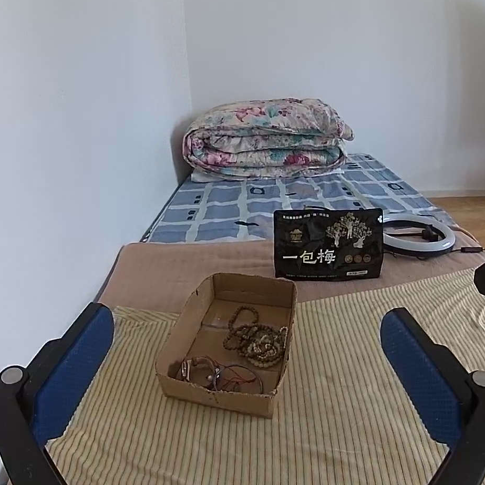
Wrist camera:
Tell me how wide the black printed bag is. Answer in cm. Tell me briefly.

My estimate is 15.0 cm.

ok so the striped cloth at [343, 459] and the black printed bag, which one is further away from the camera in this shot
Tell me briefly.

I'd go with the black printed bag.

